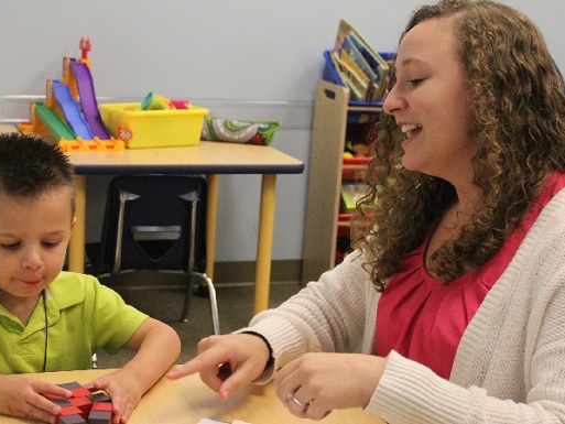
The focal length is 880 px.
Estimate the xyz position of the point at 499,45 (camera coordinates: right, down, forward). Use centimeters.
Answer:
(34, -26, 139)

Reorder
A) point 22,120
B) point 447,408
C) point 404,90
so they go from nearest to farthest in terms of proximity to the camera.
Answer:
point 447,408 < point 404,90 < point 22,120

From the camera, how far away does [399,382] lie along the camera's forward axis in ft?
3.97

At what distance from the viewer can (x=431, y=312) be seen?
4.82 feet

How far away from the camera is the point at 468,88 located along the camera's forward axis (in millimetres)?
1398

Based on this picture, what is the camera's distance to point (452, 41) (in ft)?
4.66

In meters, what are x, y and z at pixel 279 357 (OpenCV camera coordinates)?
(-0.01, 0.25, 1.54)

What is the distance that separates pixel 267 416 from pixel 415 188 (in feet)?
1.72

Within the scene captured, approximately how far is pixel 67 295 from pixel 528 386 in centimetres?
86

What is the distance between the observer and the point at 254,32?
4.15m

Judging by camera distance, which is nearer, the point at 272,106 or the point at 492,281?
the point at 492,281

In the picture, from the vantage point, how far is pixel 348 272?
5.59 feet

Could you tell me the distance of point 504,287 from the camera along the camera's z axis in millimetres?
1339

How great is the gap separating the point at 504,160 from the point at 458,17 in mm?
250

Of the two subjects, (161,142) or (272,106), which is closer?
(161,142)

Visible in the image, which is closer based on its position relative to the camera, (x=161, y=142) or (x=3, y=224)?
(x=3, y=224)

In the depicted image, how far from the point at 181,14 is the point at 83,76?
0.67 m

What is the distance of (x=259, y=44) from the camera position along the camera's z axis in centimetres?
417

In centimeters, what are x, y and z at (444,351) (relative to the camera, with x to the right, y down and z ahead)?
(26, 22, 141)

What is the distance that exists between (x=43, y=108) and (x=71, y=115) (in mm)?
246

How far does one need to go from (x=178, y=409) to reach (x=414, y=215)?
0.55 meters

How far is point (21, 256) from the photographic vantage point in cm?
154

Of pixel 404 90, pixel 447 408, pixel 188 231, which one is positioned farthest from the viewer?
pixel 188 231
